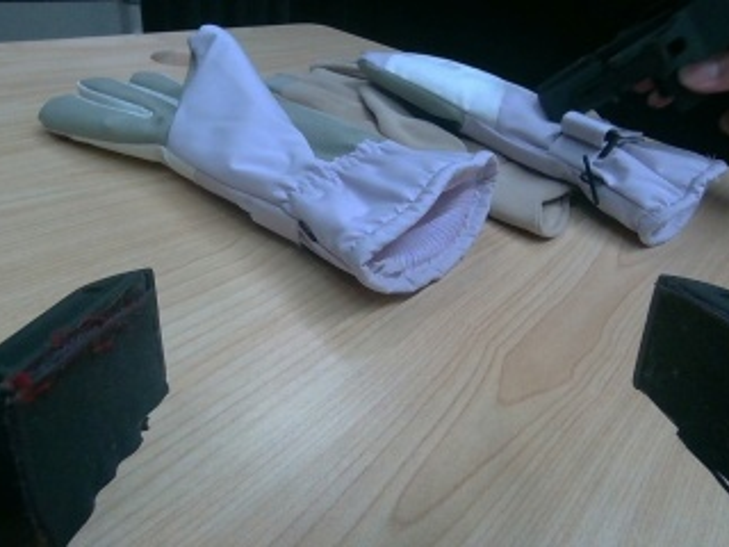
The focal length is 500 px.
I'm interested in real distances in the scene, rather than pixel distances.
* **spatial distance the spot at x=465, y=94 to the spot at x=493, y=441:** 23 cm
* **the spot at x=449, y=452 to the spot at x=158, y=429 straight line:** 9 cm
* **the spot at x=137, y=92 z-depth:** 28 cm
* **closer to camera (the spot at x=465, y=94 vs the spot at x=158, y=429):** The spot at x=158, y=429
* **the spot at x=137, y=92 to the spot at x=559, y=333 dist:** 26 cm
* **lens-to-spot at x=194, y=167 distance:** 23 cm
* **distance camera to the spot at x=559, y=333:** 20 cm
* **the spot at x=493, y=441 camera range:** 16 cm
